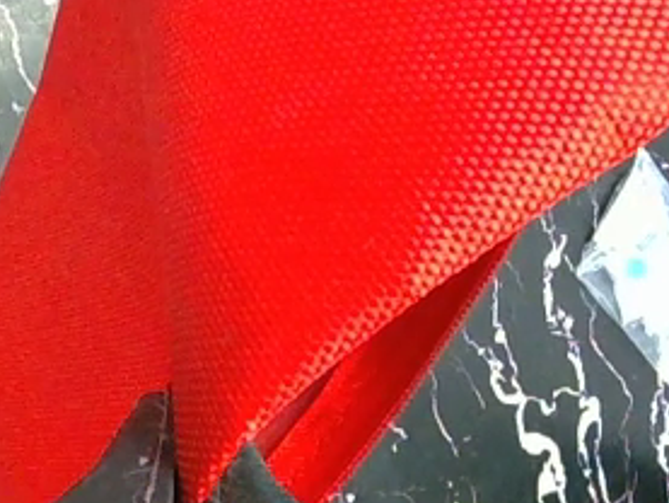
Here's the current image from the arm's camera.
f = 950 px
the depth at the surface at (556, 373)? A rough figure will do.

Approx. 0.56 metres.

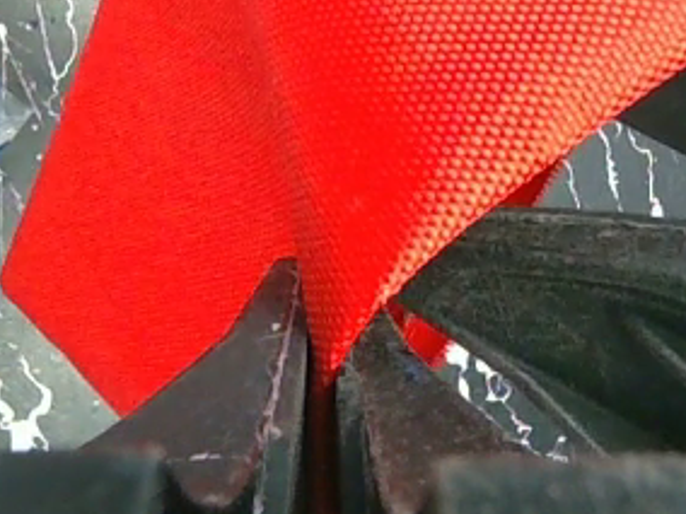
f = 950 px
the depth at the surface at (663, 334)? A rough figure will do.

Approx. 0.12 metres.

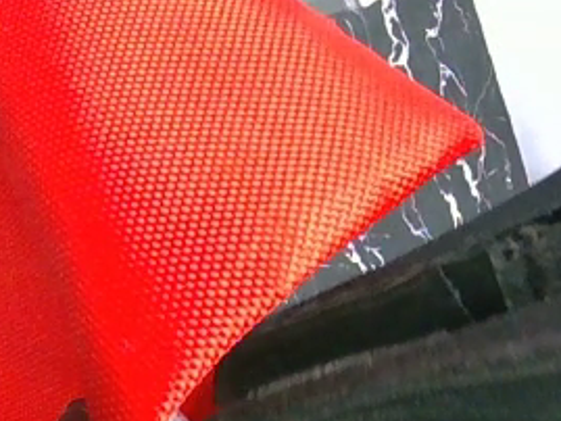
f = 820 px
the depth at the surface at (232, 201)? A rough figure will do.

Approx. 0.11 metres.

